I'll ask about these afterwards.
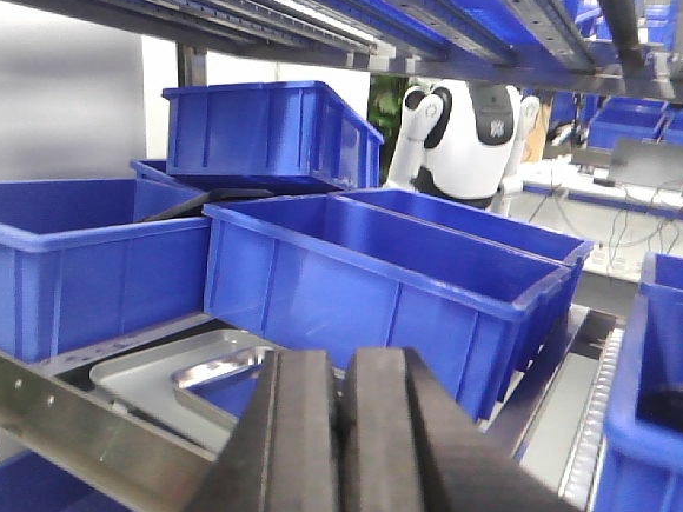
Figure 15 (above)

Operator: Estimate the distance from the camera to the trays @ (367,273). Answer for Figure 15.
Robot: 29.0 inches.
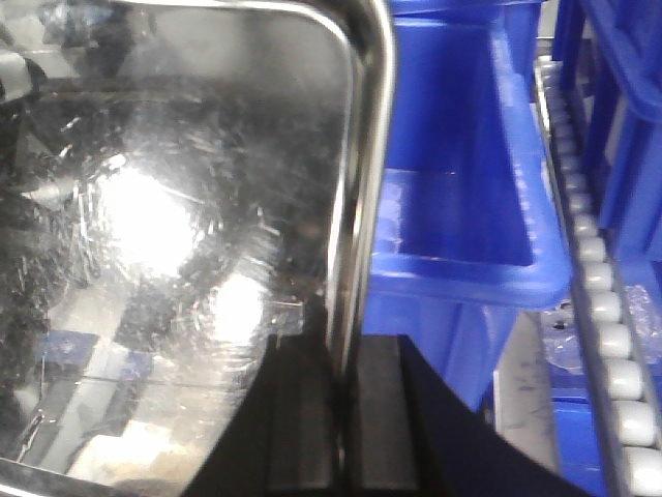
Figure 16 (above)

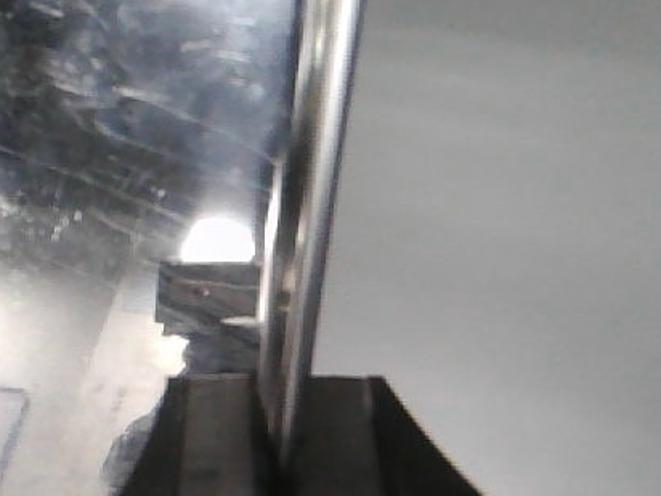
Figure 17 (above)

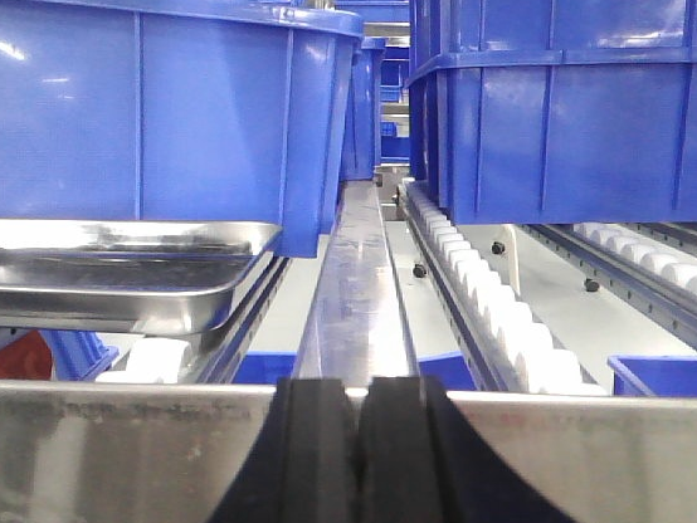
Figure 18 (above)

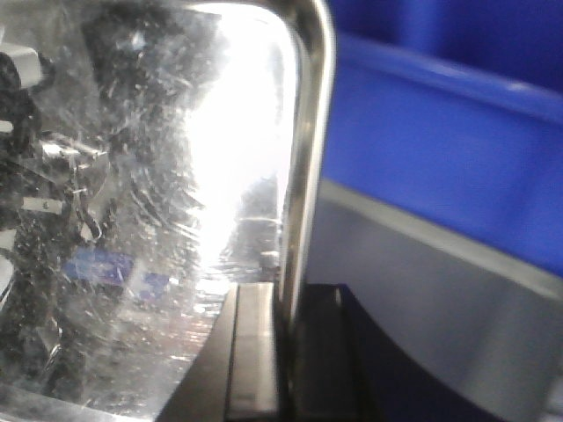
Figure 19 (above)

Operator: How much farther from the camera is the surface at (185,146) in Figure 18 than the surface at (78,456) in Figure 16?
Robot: 9.7 inches.
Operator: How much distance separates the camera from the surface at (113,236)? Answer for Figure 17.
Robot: 7.3 inches.
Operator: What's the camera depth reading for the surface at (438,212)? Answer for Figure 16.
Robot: 22.8 inches.
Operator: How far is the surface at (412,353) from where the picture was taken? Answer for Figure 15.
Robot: 4.6 inches.
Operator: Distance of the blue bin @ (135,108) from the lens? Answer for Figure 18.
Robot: 16.8 inches.
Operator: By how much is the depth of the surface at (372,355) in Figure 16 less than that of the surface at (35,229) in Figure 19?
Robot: 2.7 inches.
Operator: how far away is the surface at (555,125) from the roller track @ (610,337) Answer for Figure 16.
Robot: 13.0 inches.
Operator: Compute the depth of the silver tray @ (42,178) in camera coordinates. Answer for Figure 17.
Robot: 7.4 inches.
